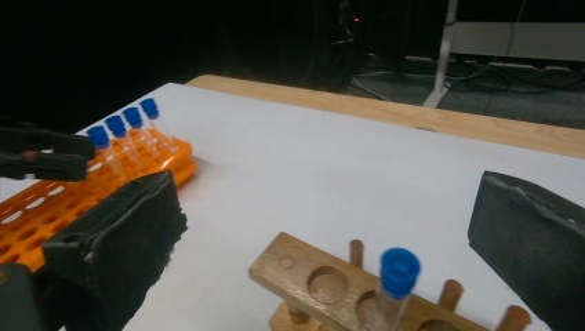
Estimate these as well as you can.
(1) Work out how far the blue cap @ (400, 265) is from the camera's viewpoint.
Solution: 12cm
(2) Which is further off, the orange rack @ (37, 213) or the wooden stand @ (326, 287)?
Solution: the orange rack
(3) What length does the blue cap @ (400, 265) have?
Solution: 2cm
